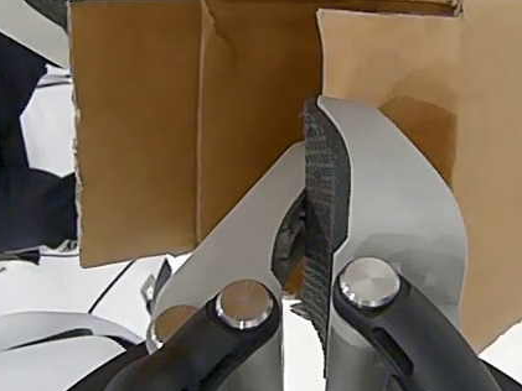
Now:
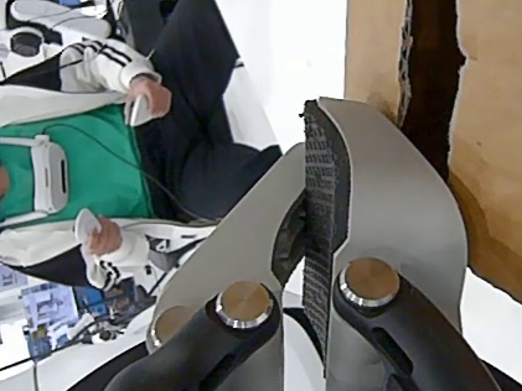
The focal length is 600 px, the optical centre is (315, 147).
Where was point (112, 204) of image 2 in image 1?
out of view
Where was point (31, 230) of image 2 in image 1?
out of view
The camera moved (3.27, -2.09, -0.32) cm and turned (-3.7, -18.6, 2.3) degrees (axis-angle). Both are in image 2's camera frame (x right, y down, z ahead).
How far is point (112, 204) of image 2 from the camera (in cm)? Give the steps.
Same point in image 1: out of view, so can't triangulate
Estimated depth ~ 123.2 cm
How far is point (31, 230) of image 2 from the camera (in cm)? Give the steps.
Same point in image 1: out of view, so can't triangulate
Estimated depth ~ 116.6 cm
